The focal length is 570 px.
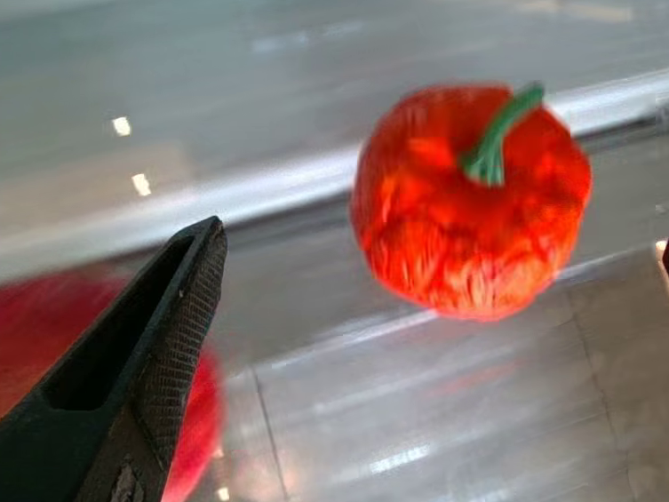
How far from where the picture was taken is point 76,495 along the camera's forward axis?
0.224ft

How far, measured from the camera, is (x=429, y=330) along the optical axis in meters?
0.249

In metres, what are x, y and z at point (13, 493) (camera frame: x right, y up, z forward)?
(-0.036, -0.028, 0.069)

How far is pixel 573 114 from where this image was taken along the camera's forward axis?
0.258 metres

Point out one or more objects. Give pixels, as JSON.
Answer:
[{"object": "green stem", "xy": [493, 139]}, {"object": "orange-red fruit", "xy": [472, 199]}]

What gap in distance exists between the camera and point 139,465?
0.278 feet

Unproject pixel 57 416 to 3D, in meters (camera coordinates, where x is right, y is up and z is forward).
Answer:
(-0.036, -0.022, 0.079)

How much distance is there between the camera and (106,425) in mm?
76

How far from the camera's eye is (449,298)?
0.169m

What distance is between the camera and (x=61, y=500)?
0.067 metres

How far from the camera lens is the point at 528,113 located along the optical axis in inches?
6.57

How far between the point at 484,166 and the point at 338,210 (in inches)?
4.21
